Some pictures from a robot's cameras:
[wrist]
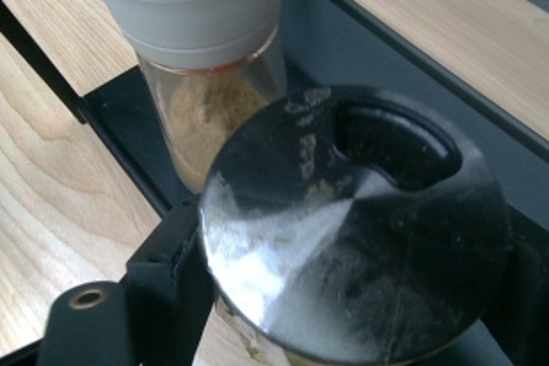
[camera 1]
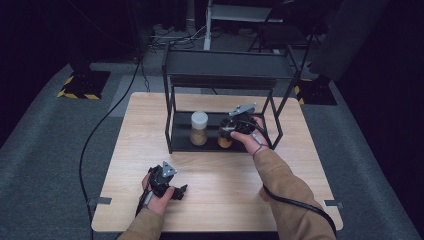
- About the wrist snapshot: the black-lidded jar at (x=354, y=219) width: 0.056m
